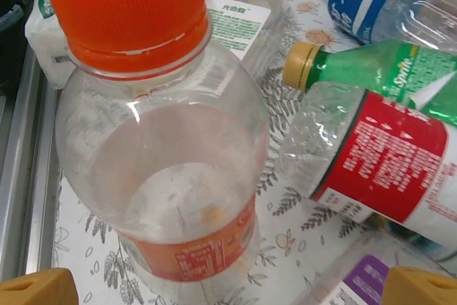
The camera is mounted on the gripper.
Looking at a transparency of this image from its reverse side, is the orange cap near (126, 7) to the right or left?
right
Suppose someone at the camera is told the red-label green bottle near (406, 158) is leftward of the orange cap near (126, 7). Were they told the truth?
no
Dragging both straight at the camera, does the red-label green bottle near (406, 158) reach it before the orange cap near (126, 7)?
no
